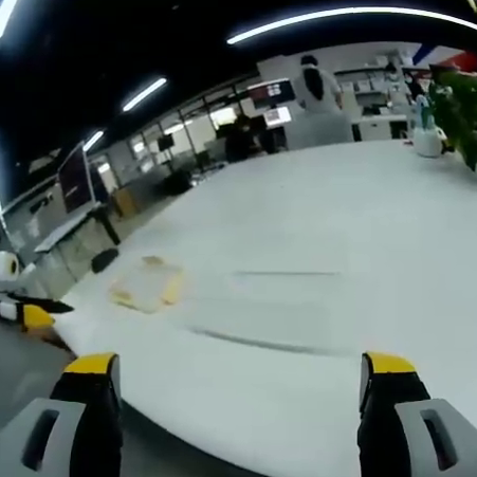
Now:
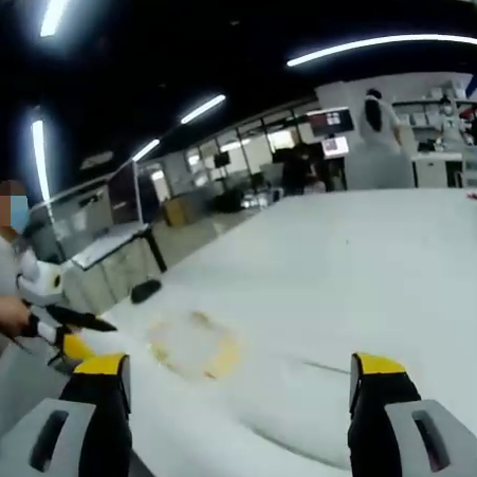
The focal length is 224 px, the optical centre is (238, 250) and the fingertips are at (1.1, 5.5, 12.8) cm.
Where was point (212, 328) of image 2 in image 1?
[167, 268]
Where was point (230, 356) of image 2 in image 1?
[184, 284]
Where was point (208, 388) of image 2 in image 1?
[167, 313]
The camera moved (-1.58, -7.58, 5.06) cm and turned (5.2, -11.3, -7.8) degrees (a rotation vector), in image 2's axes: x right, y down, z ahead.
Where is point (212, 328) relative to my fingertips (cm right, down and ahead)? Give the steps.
Same point in image 1: (167, 268)
Lens distortion: too large to triangulate
Depth ≈ 37.4 cm
Right of the camera ≈ -4.6 cm
Down from the camera ≈ 13.6 cm
Offset = (right, down, depth) - fingertips = (-4.6, 13.6, 37.4) - (1.1, 5.5, 12.8) = (-5.7, 8.1, 24.6) cm
Between the fingers? no
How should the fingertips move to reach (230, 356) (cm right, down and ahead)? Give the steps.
Same point in image 1: (184, 284)
Lens distortion: too large to triangulate
Depth ≈ 29.8 cm
Right of the camera ≈ -1.2 cm
Down from the camera ≈ 15.3 cm
Offset = (right, down, depth) - fingertips = (-1.2, 15.3, 29.8) - (1.1, 5.5, 12.8) = (-2.3, 9.8, 17.0) cm
Between the fingers? no
